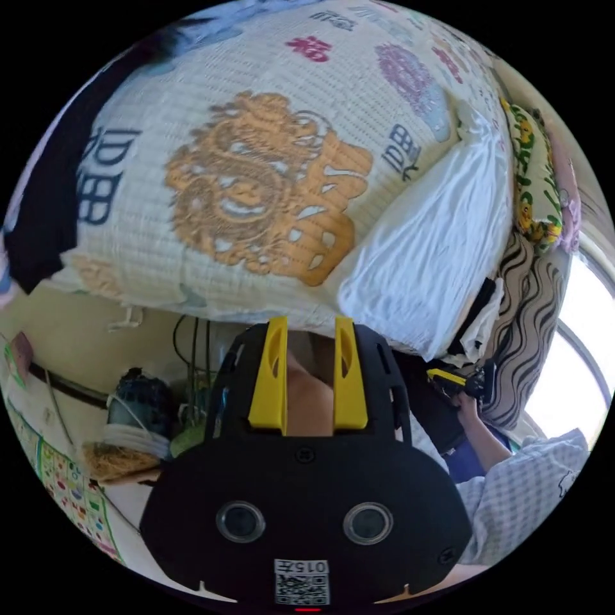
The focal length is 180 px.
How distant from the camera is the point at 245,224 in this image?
128 mm

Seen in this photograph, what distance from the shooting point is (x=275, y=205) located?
0.132 metres

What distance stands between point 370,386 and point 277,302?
131 millimetres

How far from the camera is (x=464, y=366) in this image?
0.742 m

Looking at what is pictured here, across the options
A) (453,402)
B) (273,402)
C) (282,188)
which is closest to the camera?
(273,402)

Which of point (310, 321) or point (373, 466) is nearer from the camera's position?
point (373, 466)

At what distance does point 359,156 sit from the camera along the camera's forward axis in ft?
0.447

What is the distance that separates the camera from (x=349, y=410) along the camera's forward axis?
6.4 centimetres

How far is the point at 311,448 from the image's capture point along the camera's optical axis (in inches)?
1.88

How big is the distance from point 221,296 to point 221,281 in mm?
18

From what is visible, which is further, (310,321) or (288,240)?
(310,321)

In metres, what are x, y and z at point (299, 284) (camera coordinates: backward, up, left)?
(-0.177, 0.029, 0.012)

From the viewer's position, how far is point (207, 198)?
0.104 meters

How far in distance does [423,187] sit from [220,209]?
0.765 ft

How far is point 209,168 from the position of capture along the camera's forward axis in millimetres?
94

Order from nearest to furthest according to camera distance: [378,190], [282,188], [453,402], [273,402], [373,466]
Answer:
[373,466] → [273,402] → [282,188] → [378,190] → [453,402]

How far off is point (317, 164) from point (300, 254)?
0.087 m

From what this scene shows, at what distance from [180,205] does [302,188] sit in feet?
0.330

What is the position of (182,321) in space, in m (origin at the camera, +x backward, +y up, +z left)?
(-0.568, -0.029, 0.475)

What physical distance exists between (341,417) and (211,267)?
0.141 meters

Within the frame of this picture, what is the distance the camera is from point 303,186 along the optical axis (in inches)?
5.29

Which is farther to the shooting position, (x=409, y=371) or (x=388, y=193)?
(x=409, y=371)

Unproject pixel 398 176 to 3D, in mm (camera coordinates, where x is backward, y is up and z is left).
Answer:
(-161, 161, -103)
